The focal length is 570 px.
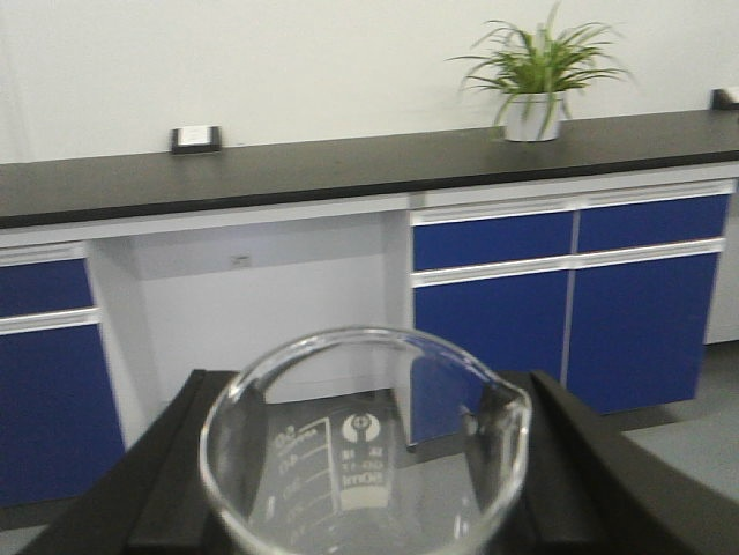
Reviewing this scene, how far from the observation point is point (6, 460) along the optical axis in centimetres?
128.0

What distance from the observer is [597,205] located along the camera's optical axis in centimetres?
131.7

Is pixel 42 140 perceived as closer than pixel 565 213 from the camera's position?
No

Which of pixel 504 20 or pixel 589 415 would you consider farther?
pixel 504 20

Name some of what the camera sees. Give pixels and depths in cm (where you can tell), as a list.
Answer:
- small white outlet box [196,137]: 175.2 cm
- potted plant [534,87]: 150.8 cm
- beaker [364,458]

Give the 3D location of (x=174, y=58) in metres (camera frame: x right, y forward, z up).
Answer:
(-0.577, 1.713, 0.587)

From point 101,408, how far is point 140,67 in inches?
39.23

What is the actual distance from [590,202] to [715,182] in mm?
308

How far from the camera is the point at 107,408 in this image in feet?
4.20

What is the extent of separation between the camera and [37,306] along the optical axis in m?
1.19

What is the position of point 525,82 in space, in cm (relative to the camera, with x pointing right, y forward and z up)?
(41.3, 151.3, 45.5)

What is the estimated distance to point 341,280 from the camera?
5.390 feet

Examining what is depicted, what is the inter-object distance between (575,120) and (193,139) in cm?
125.1

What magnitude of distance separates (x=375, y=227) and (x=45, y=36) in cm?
108.1

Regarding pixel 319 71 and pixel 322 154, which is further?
pixel 319 71

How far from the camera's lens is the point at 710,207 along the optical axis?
1.36m

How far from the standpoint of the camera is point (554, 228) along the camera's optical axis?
1.32 metres

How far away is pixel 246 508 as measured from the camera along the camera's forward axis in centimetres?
9.5
